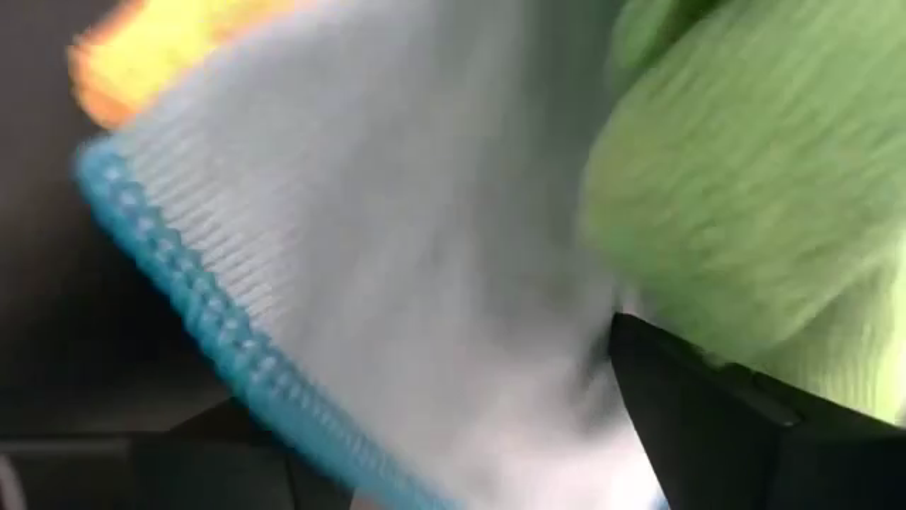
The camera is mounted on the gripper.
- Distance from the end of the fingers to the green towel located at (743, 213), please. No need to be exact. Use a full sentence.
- The green towel located at (743, 213) lies roughly 57mm from the fingertips.
